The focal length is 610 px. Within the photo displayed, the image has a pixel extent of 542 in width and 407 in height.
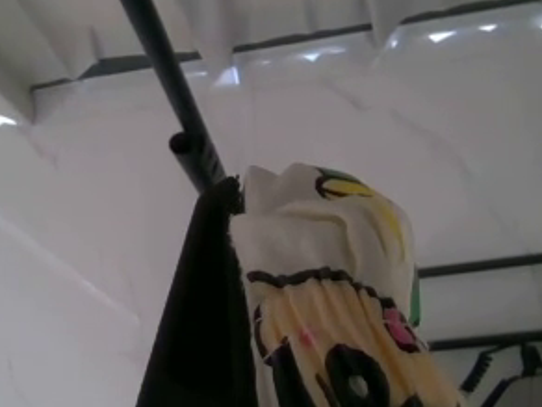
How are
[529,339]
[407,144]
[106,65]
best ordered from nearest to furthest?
[529,339]
[407,144]
[106,65]

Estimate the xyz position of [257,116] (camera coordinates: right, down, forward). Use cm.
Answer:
(-3.7, -20.7, 144.2)

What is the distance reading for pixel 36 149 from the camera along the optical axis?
150.1 centimetres

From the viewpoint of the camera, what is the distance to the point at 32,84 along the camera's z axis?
1.548 m

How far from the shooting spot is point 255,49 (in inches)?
59.29

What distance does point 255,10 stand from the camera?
1427 mm

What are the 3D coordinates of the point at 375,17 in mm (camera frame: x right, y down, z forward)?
(227, -411, 1375)

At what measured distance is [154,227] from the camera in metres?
1.362

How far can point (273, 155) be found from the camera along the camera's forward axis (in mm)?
1384

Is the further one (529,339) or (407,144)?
(407,144)

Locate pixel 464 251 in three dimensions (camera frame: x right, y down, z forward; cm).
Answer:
(37.5, 9.6, 123.5)

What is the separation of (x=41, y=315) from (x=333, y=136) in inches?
30.51

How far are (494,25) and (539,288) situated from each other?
61.9 cm

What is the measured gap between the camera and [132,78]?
1.542m

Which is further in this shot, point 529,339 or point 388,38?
point 388,38

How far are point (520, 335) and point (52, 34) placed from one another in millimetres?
1219

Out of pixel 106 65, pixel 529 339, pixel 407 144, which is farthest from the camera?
pixel 106 65

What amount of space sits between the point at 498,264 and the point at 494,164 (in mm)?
220

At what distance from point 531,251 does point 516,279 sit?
64 millimetres

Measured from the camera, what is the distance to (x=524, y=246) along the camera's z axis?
4.016ft

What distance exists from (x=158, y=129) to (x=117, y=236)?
29.1cm

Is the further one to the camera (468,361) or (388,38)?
(388,38)

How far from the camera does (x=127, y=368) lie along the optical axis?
1.232 meters
